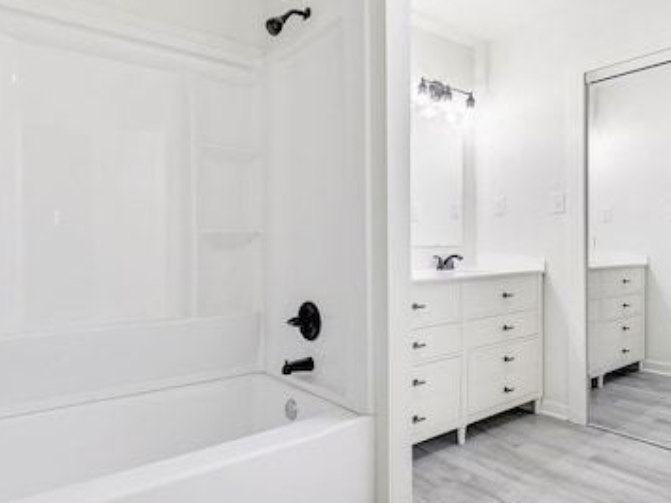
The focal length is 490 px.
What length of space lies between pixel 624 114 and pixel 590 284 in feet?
3.09

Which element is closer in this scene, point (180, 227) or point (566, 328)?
point (180, 227)

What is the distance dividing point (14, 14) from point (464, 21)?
7.79ft

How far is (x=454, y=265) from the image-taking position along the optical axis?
3.06m

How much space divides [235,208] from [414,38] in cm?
158

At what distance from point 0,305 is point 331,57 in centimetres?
145

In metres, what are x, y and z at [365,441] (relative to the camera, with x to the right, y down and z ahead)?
(0.10, 0.63, 1.67)

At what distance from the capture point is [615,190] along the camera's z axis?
8.83 feet

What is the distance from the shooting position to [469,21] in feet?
9.72

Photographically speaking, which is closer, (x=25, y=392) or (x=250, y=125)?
(x=25, y=392)

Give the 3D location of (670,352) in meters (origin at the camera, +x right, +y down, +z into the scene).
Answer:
(1.73, 0.52, 2.60)

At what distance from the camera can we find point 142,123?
1.93 m

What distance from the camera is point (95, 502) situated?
3.74 ft

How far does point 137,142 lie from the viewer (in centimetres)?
192

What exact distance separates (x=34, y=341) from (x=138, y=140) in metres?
0.83

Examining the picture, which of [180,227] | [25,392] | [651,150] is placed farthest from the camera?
[651,150]

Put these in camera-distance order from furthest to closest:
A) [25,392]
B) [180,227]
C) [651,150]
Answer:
[651,150] > [180,227] > [25,392]

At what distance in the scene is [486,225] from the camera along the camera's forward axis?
10.5ft

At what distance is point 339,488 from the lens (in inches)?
62.9

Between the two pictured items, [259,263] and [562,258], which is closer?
[259,263]

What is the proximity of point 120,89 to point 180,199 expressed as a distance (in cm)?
48

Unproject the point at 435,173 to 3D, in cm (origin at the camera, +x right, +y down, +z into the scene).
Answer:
(62, -49, 304)

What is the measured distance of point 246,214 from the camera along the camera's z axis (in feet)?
7.28
